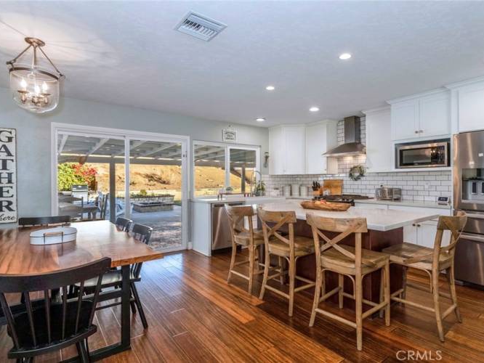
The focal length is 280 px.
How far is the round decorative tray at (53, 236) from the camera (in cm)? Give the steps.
Edges: (29, 238), (77, 232)
True size ≈ 37.7 cm
Apparent size = √((77 - 29)² + (238 - 232)²) = 48 px
Depth = focal length × true size / apparent size = 280 × 37.7 / 48 = 219.9 cm
